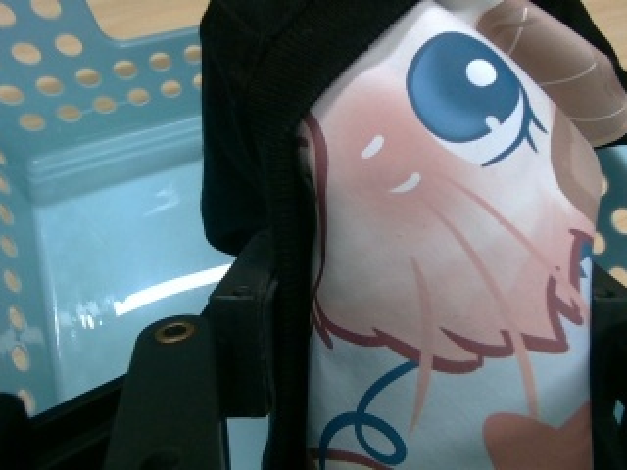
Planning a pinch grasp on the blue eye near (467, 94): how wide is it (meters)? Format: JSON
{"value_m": 0.020}
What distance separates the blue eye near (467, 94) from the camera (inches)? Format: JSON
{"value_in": 2.4}
